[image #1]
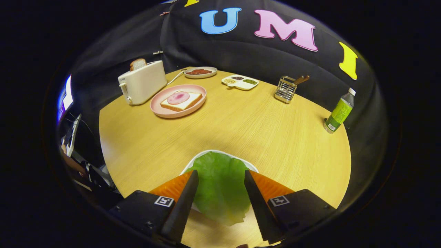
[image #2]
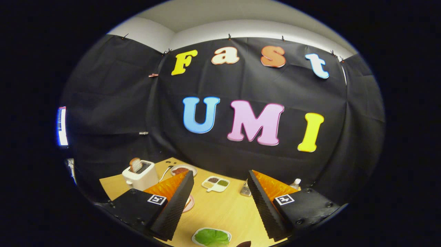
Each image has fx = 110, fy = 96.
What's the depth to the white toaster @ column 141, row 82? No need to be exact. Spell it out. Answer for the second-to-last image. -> Twelve inches.
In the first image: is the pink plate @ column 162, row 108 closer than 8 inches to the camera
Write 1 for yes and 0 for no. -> 0
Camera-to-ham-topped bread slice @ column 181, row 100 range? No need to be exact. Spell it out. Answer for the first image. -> Thirteen inches.
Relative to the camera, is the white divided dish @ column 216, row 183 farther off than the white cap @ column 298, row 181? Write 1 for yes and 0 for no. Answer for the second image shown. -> 1
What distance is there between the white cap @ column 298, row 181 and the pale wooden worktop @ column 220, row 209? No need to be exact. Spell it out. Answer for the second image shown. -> Sixteen inches.
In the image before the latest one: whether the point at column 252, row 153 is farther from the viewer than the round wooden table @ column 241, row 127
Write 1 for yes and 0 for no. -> 0
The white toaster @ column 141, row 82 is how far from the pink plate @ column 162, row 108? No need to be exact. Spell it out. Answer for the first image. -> Six inches.
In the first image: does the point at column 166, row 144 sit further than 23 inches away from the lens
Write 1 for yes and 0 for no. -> 0
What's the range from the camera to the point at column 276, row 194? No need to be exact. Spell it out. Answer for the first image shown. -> Three inches.
